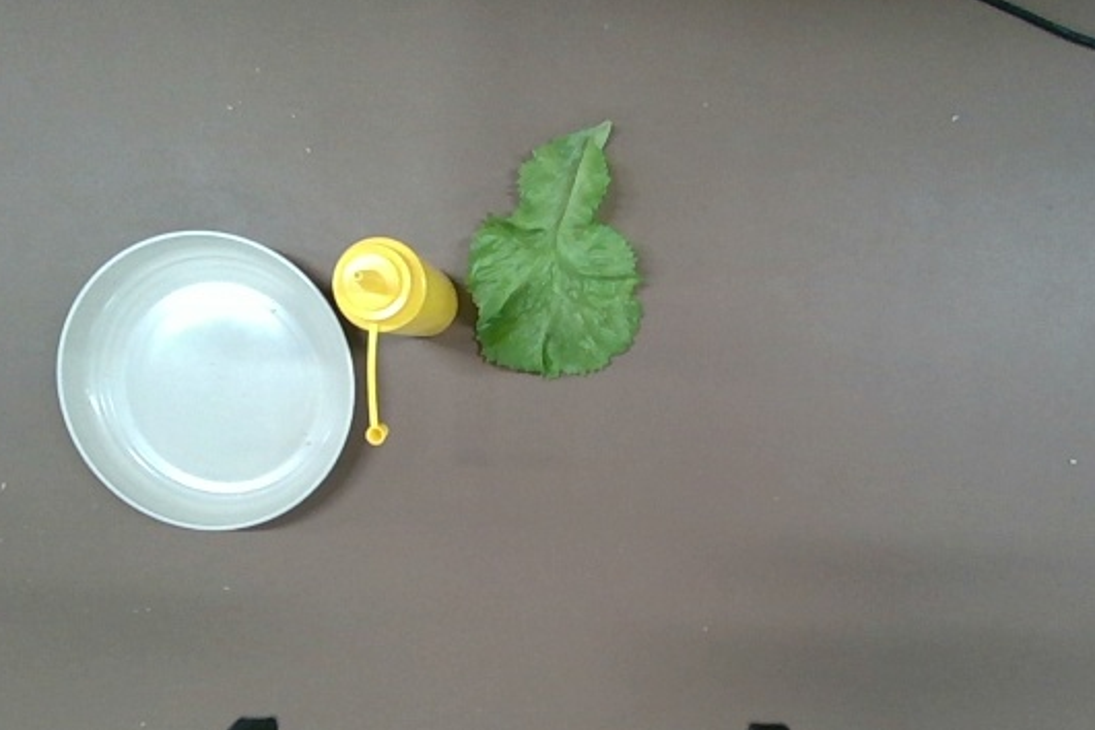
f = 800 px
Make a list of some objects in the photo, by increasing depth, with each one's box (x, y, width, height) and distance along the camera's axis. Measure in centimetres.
1. yellow squeeze bottle: [332, 237, 126, 208]; 39.4 cm
2. green leaf: [468, 122, 173, 255]; 53.3 cm
3. white plate: [58, 231, 297, 299]; 54.7 cm

